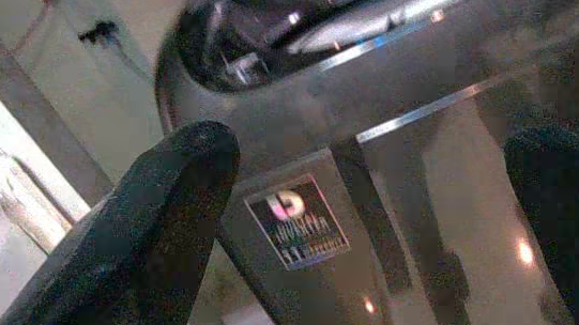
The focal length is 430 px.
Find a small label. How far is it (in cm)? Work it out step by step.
Location: (296, 223)
Edges: (267, 240), (329, 207)
Size in pixels = √((329 − 267)² + (240 − 207)²) = 70 px
Actual size ≈ 4.8 cm
Distance from the camera = focal length × actual size / size in pixels = 430 × 4.8 / 70 = 29.5 cm
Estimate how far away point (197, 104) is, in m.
0.265
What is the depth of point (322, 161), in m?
0.267
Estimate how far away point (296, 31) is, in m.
0.623
